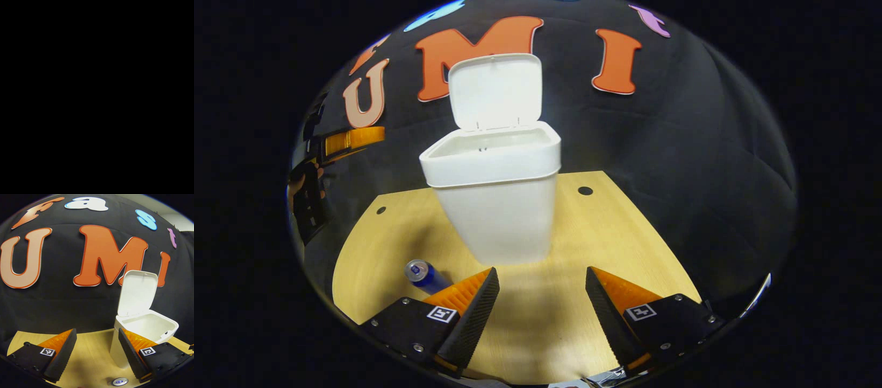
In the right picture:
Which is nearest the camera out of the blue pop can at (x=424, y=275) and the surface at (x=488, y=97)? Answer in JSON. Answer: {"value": "blue pop can at (x=424, y=275)"}
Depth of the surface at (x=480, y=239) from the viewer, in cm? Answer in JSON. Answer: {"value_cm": 27.8}
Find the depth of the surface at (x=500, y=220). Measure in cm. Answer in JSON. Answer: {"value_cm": 24.8}
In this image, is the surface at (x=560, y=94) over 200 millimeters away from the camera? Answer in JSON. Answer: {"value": true}
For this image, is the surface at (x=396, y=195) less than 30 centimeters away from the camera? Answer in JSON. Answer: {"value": false}
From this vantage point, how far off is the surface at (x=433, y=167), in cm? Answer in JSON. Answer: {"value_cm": 17.9}
